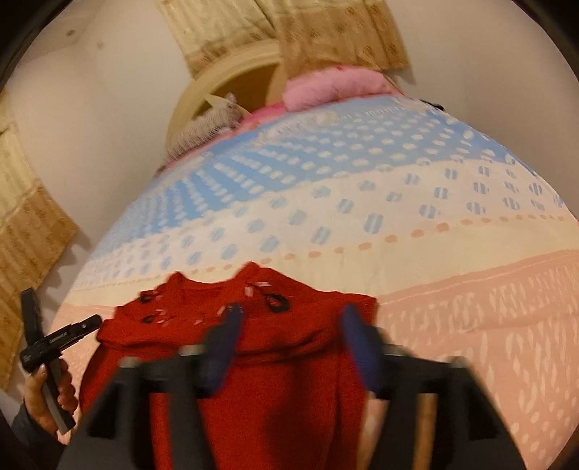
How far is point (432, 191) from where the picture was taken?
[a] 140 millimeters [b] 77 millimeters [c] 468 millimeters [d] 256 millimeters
d

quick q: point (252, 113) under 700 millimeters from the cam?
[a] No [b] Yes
a

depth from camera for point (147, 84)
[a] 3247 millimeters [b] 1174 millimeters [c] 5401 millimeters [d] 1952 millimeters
b

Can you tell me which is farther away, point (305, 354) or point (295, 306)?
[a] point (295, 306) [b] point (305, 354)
a

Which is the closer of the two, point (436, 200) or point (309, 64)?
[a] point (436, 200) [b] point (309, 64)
a

